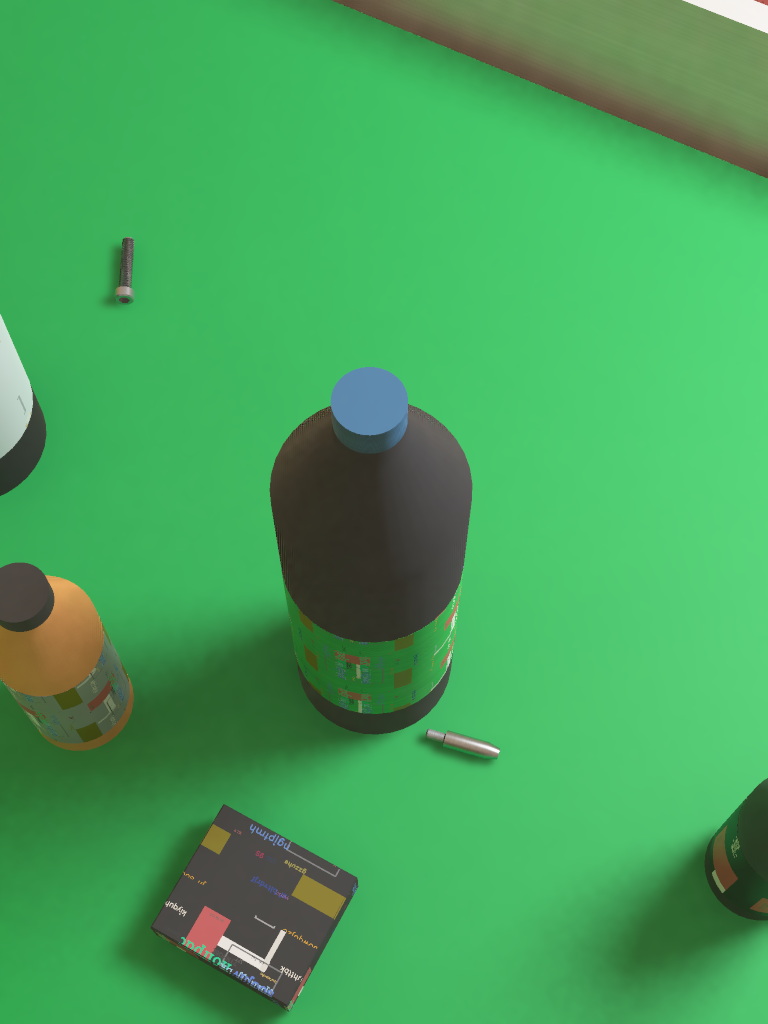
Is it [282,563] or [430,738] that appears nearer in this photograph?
[282,563]

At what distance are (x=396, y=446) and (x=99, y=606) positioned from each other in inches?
13.46

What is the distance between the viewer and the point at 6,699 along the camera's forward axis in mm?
869

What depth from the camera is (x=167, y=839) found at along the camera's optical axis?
0.84 m

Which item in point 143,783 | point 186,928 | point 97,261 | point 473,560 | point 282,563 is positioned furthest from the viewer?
point 97,261

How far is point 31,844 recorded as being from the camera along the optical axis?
83.6 centimetres

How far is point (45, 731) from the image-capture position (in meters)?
0.83

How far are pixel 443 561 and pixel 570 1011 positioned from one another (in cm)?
28.4

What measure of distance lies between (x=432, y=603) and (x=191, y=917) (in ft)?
0.74

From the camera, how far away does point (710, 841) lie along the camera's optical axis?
832 mm

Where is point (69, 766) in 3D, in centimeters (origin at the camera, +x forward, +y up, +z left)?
(85.3, -14.1, 17.5)

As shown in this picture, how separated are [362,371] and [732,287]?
17.86 inches

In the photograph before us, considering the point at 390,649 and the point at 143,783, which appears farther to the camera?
the point at 143,783

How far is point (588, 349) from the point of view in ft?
3.16

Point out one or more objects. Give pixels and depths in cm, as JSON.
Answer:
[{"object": "bolt", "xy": [126, 271], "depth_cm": 97.4}, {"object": "bottle", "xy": [60, 660], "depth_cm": 74.4}]

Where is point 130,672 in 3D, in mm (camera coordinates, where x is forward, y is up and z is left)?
(876, -91, 144)

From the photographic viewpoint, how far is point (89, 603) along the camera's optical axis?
0.76m

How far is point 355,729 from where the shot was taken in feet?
2.81
